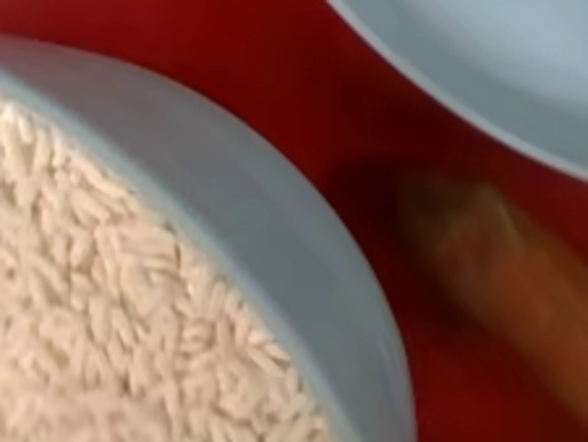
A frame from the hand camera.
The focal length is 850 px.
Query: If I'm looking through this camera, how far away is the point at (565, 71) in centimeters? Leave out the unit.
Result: 13.2
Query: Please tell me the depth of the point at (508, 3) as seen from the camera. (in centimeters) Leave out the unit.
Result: 12.6
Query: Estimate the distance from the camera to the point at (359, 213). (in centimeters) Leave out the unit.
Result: 13.9
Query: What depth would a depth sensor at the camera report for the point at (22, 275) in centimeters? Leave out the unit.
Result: 13.3
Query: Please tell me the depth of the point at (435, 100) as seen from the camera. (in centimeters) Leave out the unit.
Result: 13.3
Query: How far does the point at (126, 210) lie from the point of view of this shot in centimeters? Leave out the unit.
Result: 12.9
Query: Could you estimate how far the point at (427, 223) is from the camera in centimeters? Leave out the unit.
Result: 12.9
